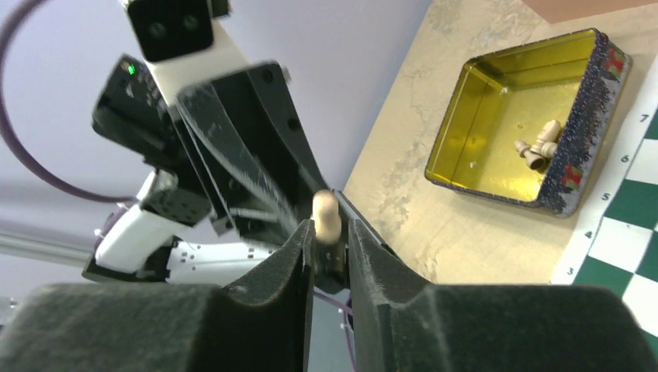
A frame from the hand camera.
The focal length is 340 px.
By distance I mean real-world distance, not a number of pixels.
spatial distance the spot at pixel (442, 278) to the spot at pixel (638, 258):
21.1 cm
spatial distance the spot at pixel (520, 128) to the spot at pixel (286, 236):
33.7 cm
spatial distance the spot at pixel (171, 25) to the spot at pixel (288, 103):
7.4 cm
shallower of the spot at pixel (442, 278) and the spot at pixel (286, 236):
the spot at pixel (286, 236)
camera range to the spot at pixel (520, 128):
39.6 cm
